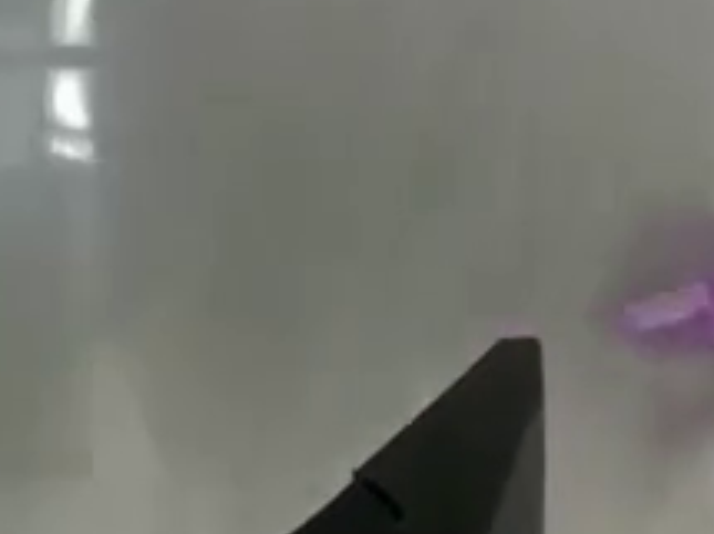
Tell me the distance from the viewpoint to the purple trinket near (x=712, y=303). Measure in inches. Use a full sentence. In this image, the depth of the purple trinket near (x=712, y=303) is roughly 5.5 inches.
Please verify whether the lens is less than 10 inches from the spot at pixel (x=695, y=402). yes
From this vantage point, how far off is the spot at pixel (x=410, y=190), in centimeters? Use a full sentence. In camera coordinates, the spot at pixel (x=410, y=190) has a depth of 13.5 centimeters.
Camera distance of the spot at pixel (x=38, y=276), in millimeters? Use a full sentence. The range from the camera to the spot at pixel (x=38, y=276) is 133 millimeters.
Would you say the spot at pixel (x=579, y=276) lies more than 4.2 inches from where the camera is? yes
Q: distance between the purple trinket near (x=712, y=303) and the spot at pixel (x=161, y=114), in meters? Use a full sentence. The vector from the purple trinket near (x=712, y=303) to the spot at pixel (x=161, y=114) has a length of 0.074 meters.
